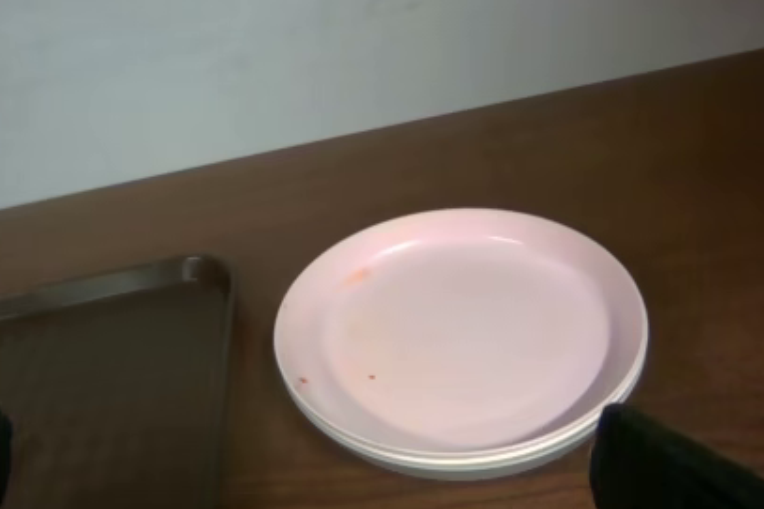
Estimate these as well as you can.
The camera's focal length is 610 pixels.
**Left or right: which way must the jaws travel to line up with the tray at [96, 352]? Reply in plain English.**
Aligning the TCP with the tray at [96, 352] requires a shift to the left.

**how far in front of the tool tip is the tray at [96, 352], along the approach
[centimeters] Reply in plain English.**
Along the gripper's pointing direction, the tray at [96, 352] lies ahead of the fingertips by 25.8 centimeters.

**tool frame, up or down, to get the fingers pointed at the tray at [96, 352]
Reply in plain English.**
To aim directly at the tray at [96, 352], the end effector must shift, in its own frame, down.

